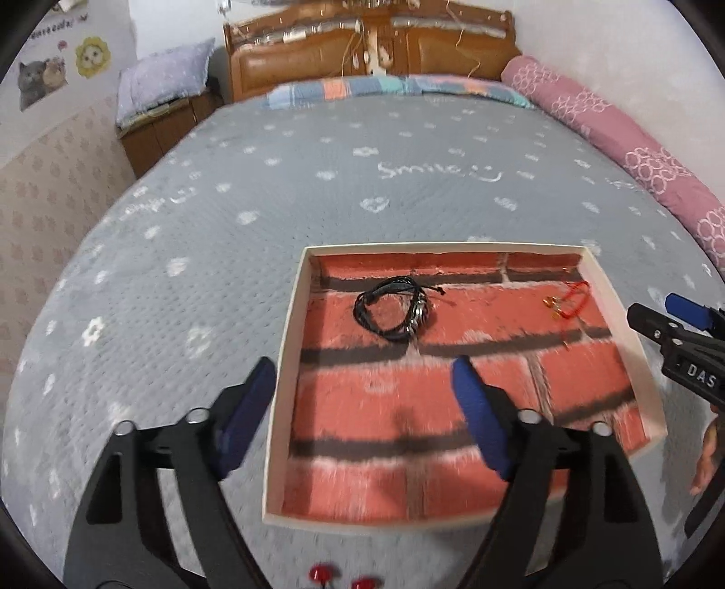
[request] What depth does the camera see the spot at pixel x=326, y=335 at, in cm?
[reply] 24.4 centimetres from the camera.
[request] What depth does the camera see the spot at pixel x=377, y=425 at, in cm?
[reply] 18.9 centimetres from the camera.
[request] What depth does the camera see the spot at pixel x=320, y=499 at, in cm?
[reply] 15.2 centimetres from the camera.
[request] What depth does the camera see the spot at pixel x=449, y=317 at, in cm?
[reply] 24.8 centimetres from the camera.
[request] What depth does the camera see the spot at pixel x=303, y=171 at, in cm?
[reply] 48.2 centimetres from the camera.
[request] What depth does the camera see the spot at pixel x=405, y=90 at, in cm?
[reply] 100.0 centimetres from the camera.
